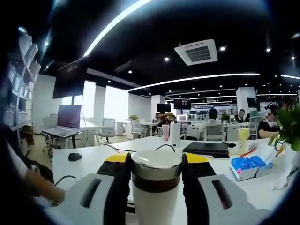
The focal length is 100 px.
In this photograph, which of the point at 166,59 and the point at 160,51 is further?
the point at 166,59

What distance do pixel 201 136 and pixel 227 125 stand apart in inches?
30.79

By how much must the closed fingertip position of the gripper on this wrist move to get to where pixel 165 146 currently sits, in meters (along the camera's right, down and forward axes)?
(0.082, 0.285, 0.733)

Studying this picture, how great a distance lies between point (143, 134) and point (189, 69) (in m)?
3.007

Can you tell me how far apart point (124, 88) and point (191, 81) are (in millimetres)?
3815

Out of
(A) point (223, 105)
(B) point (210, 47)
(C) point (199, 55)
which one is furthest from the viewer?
(A) point (223, 105)

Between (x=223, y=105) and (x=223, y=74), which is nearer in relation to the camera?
(x=223, y=74)

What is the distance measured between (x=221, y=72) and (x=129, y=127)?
4.428 metres

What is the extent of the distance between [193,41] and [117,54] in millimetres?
2271

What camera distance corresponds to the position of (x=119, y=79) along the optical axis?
434.4cm

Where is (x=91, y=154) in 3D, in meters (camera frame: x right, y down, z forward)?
(-0.430, 0.304, 0.512)

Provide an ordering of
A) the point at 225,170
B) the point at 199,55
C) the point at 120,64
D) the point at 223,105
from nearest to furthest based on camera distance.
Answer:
the point at 225,170, the point at 199,55, the point at 120,64, the point at 223,105

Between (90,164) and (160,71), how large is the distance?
154.00 inches

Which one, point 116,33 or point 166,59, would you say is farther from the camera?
point 166,59

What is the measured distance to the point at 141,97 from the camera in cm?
674.5

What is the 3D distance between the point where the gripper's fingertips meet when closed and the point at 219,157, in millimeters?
579

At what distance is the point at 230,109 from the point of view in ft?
15.782

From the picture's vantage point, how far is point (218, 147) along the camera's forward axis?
582 mm

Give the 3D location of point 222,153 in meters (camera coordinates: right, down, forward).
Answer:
(0.439, 0.292, 0.497)

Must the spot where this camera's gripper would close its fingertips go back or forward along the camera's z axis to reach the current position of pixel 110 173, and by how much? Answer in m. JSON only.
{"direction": "back", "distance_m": 0.067}

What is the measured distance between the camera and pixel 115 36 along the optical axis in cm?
185.7

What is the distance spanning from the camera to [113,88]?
5.244m

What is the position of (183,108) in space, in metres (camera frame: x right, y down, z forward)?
(0.877, -0.013, 3.075)

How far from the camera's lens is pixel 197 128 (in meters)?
2.420

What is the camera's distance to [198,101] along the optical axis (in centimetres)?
571.0

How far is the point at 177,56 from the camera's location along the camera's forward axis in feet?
8.941

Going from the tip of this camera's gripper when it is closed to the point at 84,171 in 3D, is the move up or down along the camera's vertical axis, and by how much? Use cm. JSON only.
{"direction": "down", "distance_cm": 23.2}
